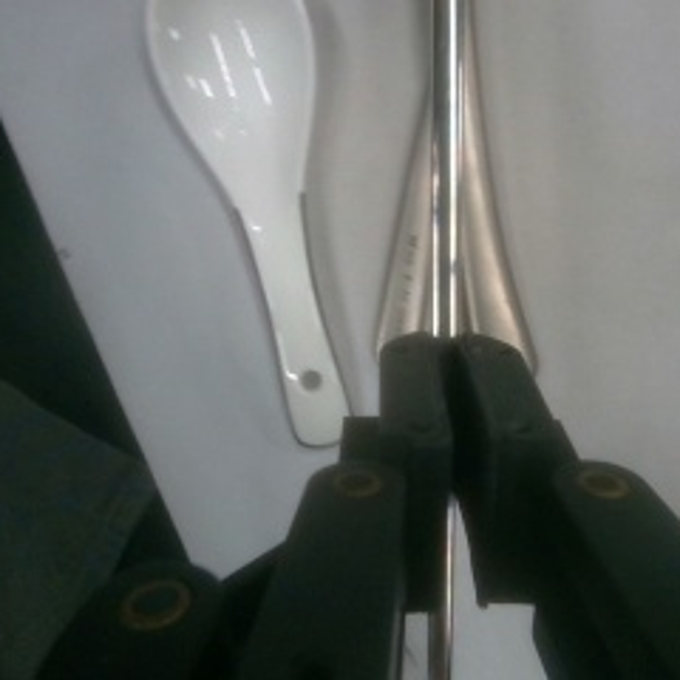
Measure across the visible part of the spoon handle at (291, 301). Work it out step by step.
True size ~ 6.6 cm
Edge pixels: (269, 210), (326, 444)
Size in pixels = sqrt((326 - 269)**2 + (444 - 210)**2) = 241 px
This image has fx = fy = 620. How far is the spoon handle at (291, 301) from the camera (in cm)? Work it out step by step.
Distance = focal length * true size / size in pixels = 620 * 6.6 / 241 = 17.0 cm
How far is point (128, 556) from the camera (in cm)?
22.1
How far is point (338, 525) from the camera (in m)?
0.06
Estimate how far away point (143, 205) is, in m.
0.18
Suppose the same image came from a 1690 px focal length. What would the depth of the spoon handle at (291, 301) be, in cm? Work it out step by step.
Distance = focal length * true size / size in pixels = 1690 * 6.6 / 241 = 46.3 cm
